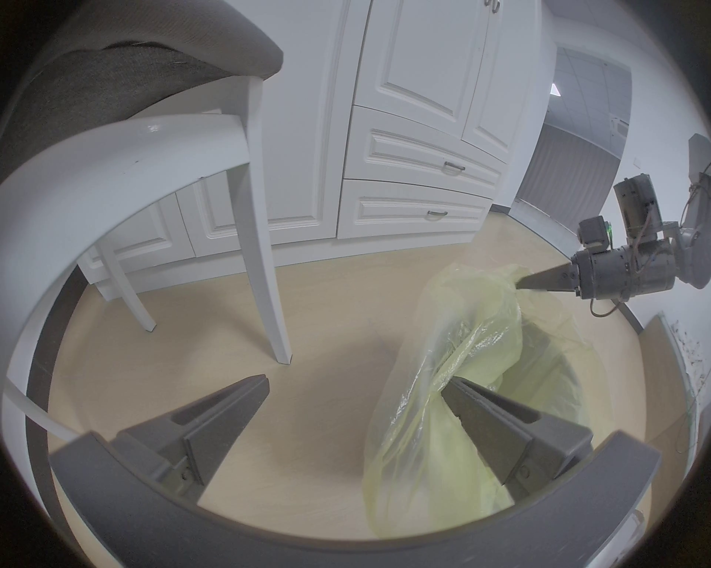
Pick the farther one: the point at 278,262 or the point at 274,358. -> The point at 278,262.
Pick the farther one: the point at 377,387 or the point at 355,440. -> The point at 377,387.
Pick the farther one: the point at 350,225 or the point at 284,444. -> The point at 350,225.
Quick one: depth of the point at 239,215? No need to be exact. -> 16 cm.
